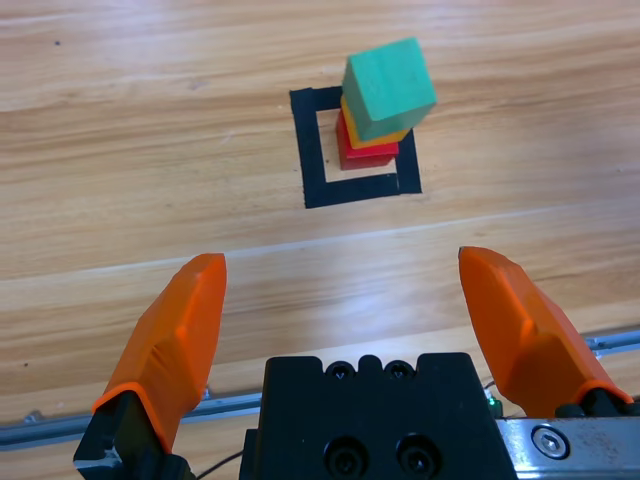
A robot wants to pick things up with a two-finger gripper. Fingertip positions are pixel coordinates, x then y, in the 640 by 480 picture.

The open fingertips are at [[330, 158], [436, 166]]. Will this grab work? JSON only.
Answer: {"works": false, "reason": "slips"}

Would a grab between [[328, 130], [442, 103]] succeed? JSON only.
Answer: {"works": true}

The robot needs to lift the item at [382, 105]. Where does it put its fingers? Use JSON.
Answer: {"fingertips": [[315, 117], [439, 69]]}

